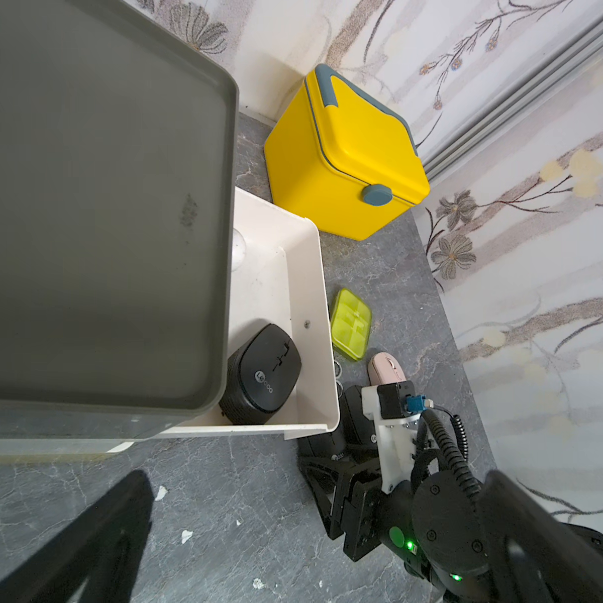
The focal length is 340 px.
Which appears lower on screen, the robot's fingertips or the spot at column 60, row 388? The robot's fingertips
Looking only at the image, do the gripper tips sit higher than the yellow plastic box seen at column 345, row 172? No
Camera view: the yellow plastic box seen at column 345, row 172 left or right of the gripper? Right
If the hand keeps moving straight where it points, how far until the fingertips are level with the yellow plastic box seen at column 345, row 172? 40.3 cm
